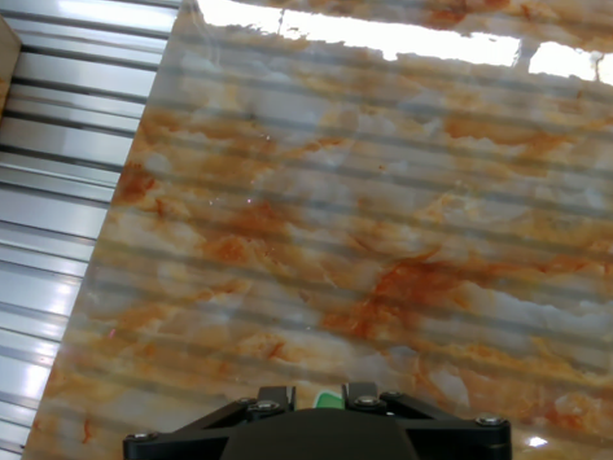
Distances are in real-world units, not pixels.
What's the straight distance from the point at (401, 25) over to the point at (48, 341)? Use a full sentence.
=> The distance from the point at (401, 25) to the point at (48, 341) is 18.9 inches.
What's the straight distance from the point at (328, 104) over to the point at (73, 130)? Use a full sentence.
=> The distance from the point at (328, 104) to the point at (73, 130) is 10.8 inches.
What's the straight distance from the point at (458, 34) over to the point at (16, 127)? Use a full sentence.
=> The distance from the point at (458, 34) to the point at (16, 127) is 19.0 inches.
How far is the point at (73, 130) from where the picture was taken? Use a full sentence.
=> The range from the camera to the point at (73, 130) is 25.0 inches.
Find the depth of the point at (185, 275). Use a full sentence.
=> The camera is separated from the point at (185, 275) by 22.5 inches.
